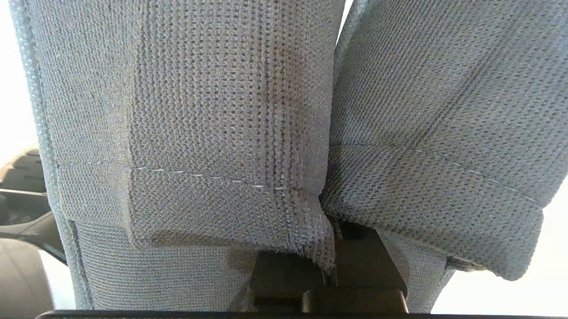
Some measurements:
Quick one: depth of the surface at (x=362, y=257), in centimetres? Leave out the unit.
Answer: 8
